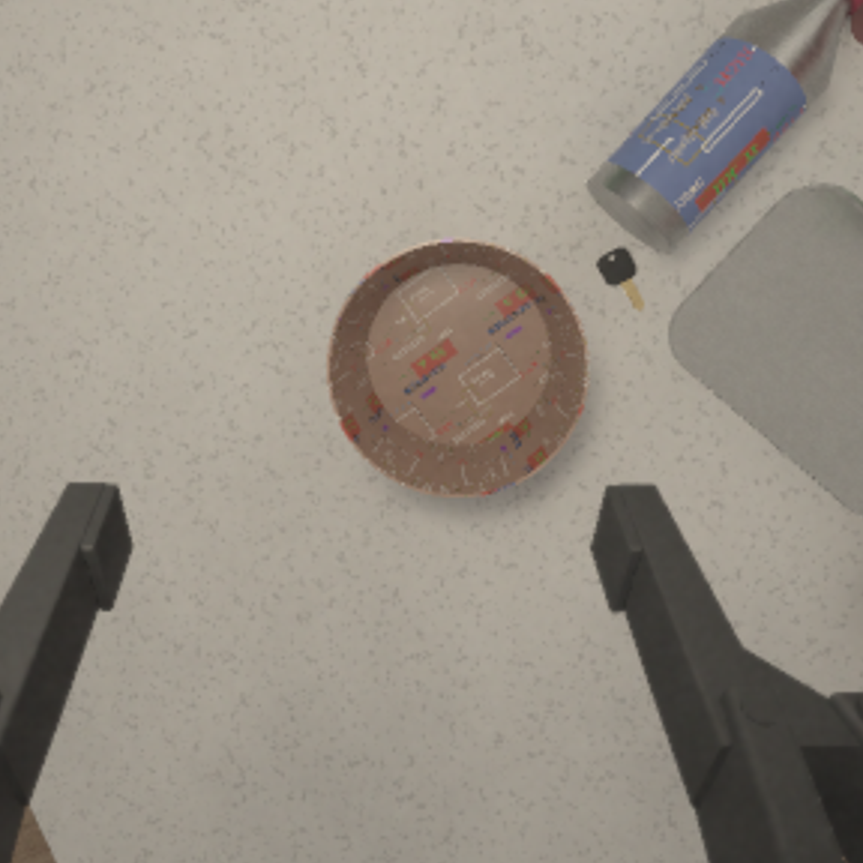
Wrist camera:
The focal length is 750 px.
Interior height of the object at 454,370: 9.1 cm
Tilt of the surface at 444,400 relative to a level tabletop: 0°
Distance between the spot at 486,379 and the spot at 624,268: 11.6 cm
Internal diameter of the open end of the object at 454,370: 14.4 cm
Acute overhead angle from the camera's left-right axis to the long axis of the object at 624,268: 61°
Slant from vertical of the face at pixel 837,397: 90°
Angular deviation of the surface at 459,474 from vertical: 6°
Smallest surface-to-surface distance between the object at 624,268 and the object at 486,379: 4.5 cm
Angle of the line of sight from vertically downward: 11°
